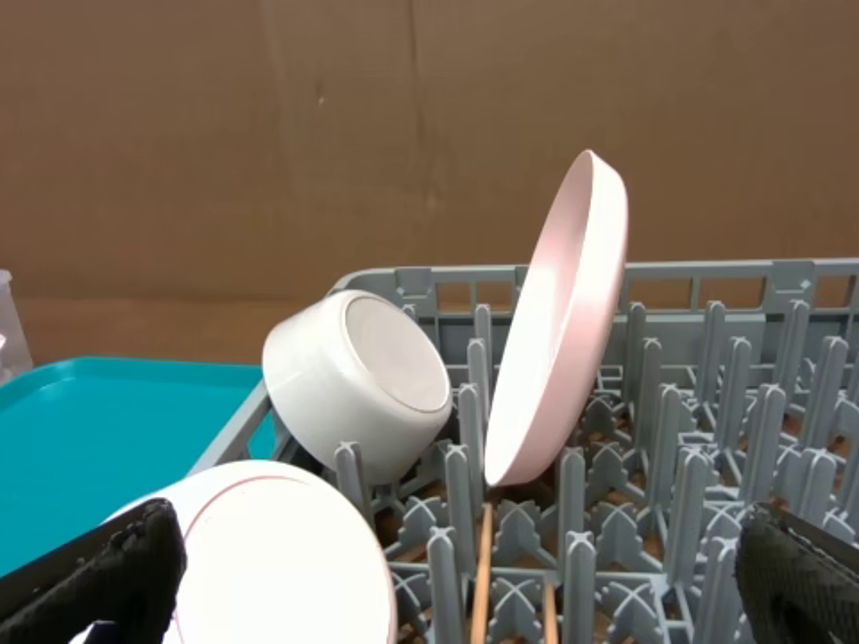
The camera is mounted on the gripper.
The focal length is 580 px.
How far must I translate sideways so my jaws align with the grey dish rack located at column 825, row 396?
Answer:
22.2 cm right, roughly.
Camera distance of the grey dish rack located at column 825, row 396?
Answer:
Its depth is about 35.0 cm.
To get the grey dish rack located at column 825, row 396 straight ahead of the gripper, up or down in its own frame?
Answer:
Move down.
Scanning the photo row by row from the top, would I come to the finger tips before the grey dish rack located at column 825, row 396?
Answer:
No.
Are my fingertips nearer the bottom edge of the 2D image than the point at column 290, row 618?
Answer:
No.
